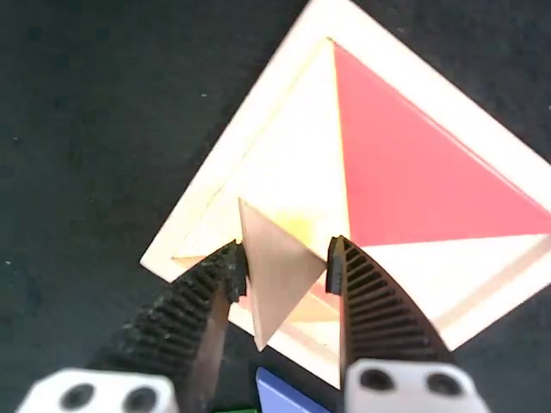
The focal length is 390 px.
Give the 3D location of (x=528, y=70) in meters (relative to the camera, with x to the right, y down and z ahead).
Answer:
(0.074, -0.041, 0.118)

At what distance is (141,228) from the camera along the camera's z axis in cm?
15.8

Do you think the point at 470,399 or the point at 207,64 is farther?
the point at 207,64

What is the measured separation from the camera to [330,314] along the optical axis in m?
0.162

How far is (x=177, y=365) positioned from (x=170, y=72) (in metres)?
0.092

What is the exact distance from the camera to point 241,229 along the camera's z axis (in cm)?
14.9

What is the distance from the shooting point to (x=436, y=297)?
0.509 feet

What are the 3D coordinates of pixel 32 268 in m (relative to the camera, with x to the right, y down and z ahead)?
(-0.115, 0.028, 0.177)

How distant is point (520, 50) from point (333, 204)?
7.3 cm

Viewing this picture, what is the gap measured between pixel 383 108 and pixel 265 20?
4.5 cm

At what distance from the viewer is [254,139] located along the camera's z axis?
0.131 meters

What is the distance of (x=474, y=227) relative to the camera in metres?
0.136

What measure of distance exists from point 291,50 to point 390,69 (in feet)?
0.098

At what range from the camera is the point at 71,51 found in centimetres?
13.0

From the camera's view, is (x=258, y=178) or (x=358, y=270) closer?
(x=358, y=270)

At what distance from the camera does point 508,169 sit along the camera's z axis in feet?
0.409

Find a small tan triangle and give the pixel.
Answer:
(277,277)

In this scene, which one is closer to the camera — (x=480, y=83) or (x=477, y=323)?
(x=480, y=83)
